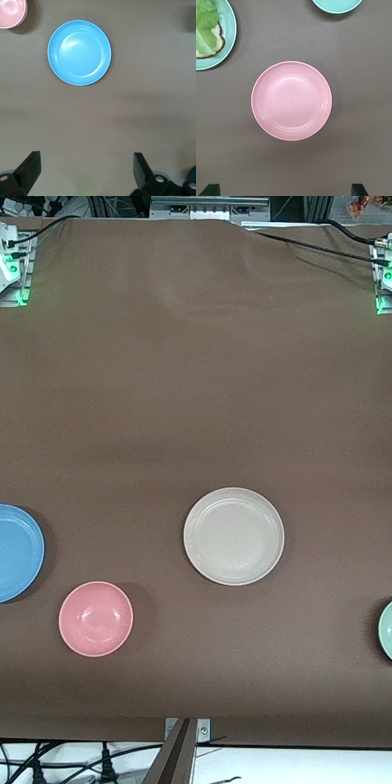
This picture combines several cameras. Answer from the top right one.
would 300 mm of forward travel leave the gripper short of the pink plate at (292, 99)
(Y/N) Y
